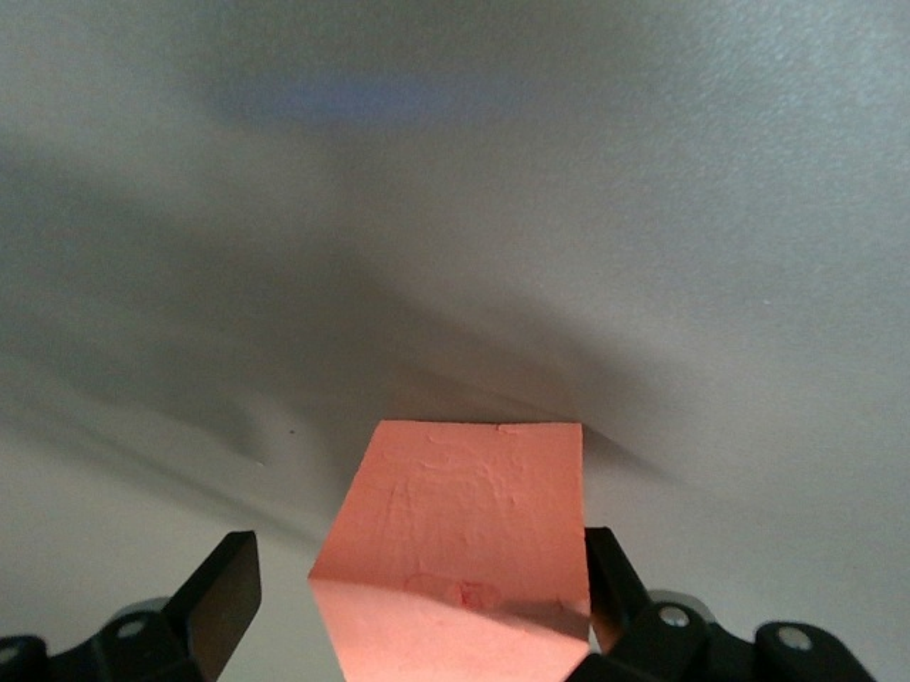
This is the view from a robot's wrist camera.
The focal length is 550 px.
How far left or right of the fingertips is the orange block? Report lengths in cm.
Answer:
Right by 0.8 centimeters
